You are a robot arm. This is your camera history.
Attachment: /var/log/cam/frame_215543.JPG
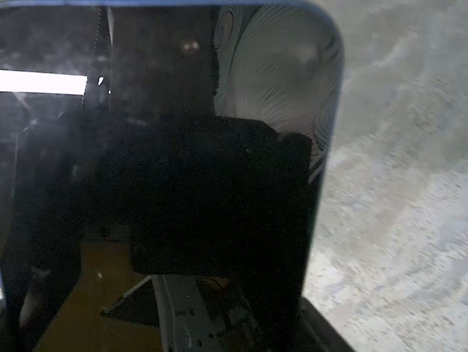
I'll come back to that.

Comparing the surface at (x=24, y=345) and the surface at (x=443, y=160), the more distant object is the surface at (x=443, y=160).
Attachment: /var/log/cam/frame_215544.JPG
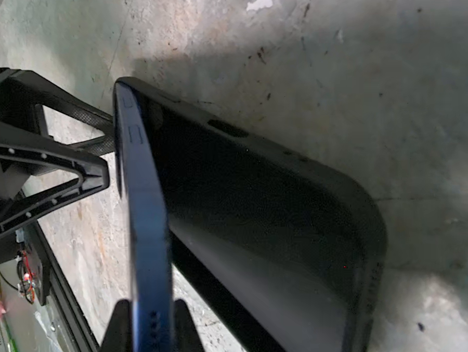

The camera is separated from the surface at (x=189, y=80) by 16 cm.
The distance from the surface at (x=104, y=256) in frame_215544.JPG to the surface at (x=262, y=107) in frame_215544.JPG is 19 cm.
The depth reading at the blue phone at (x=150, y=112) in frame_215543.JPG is 7 cm.
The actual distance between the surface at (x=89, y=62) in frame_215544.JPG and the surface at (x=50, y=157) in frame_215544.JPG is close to 9 cm.
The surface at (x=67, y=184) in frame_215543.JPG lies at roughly 7 cm from the camera.
